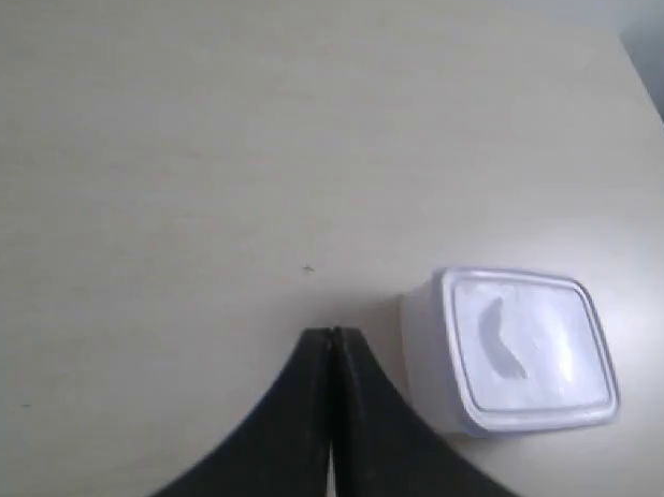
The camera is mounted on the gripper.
Input: Find the distance between the spot at pixel <190, 62> and the camera. (in centimeters) Tell me briefly.
Output: The spot at pixel <190, 62> sits about 47 centimeters away.
Input: What distance is there between the spot at pixel <268, 38> and the spot at pixel <657, 435> (centimeters)? Tell me briefly.
Output: Around 57 centimeters.
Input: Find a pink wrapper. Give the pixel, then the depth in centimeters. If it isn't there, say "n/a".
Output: n/a
Input: Is a white container visible?
Output: Yes
